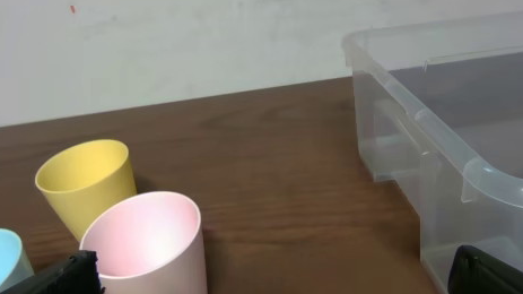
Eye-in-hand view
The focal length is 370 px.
1. right or left: where does the yellow cup at pixel (x=75, y=191) have to go to get to the container at pixel (x=491, y=92)?
right
2. Which way must the container at pixel (x=491, y=92) move to reach the pink cup at pixel (x=142, y=236), left or right?
left
3. Down or up in the picture: which way must the pink cup at pixel (x=142, y=236) go to end up at the yellow cup at pixel (x=75, y=191)?
up
4. Relative to the pink cup at pixel (x=142, y=236), is the container at pixel (x=491, y=92) farther from or closer to the camera?
farther
